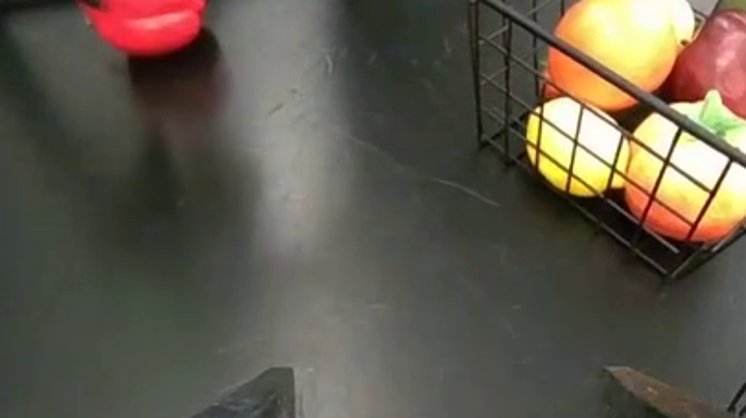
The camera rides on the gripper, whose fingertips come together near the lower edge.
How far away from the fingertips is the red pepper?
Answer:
Distance is 43.6 cm.
